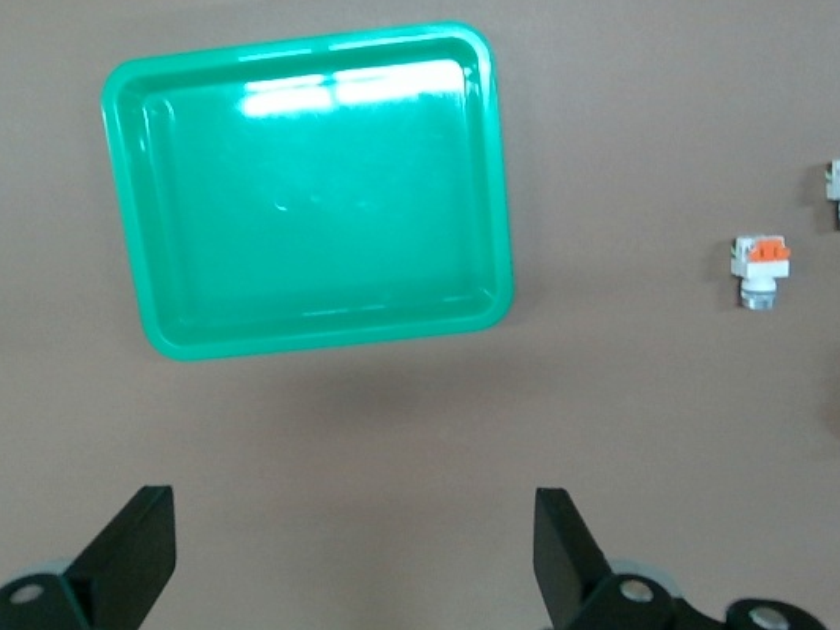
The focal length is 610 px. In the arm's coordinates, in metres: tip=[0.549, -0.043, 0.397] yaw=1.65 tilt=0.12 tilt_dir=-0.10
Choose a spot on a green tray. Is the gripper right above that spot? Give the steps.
Green tray: pixel (311, 185)
Going straight down, the gripper lands at: (392, 248)
Offset right in the picture ≈ -0.072 m
Offset up in the picture ≈ 0.058 m
Picture right, in the arm's axes = (cos(yaw), sin(yaw)) = (cos(1.65), sin(1.65)) = (-0.079, 0.997)
Picture up, in the arm's axes = (-sin(yaw), cos(yaw)) = (-0.997, -0.079)
Move = offset right × picture right + offset up × picture up = -0.072 × (-0.079, 0.997) + 0.058 × (-0.997, -0.079) = (-0.052, -0.076) m
Goal = tip + move = (0.549, -0.043) + (-0.052, -0.076) = (0.497, -0.119) m
Length of the move = √((-0.052)² + (-0.076)²) = 0.092 m
Lined up (within 0.02 m)? 0.092 ≥ 0.02, so no
